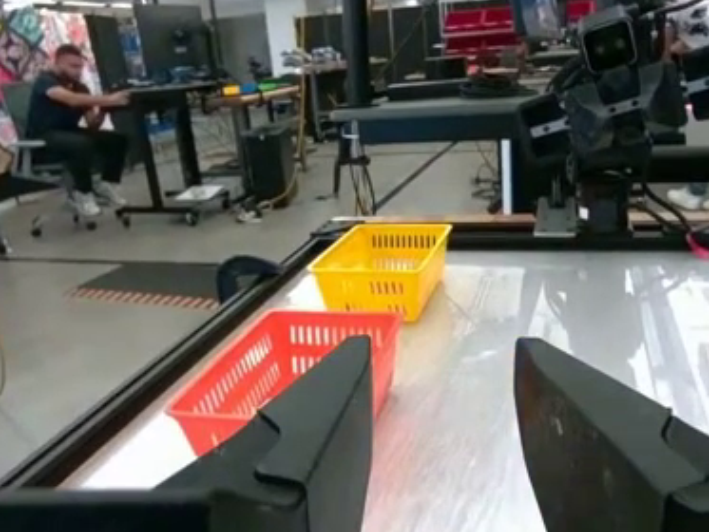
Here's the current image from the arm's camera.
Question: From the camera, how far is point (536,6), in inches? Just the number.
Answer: 46.1

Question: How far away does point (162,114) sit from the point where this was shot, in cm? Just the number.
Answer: 489.6

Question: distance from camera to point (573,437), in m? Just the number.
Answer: 0.078

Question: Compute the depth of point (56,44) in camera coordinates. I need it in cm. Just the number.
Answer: 537.9

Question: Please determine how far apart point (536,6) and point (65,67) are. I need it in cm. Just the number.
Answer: 420.9

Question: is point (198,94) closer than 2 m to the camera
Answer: no

